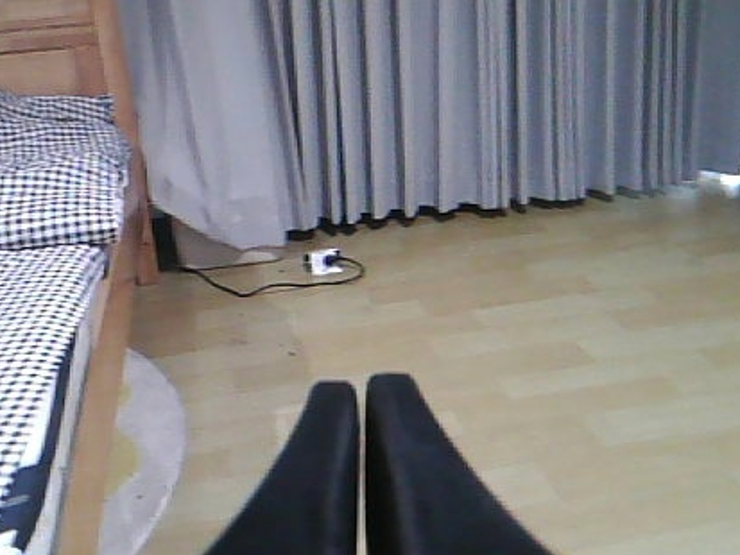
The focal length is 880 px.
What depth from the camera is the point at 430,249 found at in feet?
9.464

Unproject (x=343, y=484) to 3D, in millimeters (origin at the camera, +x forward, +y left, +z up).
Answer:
(91, 3, -21)

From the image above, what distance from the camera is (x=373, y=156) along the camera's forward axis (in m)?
2.981

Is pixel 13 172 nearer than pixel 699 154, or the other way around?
pixel 13 172

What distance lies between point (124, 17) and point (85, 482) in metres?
1.739

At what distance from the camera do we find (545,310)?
2213 mm

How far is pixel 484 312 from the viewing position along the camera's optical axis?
2.218 metres

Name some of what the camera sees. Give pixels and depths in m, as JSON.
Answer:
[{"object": "power strip", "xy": [325, 260], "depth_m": 2.791}, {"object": "round rug", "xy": [147, 455], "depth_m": 1.873}]

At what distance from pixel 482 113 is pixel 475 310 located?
99.8 cm

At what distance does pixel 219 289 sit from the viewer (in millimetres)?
2684

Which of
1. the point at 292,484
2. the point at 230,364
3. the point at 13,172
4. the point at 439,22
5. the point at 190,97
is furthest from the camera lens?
the point at 439,22

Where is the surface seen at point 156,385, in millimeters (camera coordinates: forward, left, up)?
(2137, 507, -257)

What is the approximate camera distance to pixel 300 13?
2764 mm

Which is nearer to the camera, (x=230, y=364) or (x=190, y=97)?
(x=230, y=364)

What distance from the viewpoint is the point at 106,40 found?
97.34 inches

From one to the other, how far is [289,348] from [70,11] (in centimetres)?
112.6

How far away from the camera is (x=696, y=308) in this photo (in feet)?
7.120

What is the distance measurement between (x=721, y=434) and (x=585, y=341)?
0.416 meters
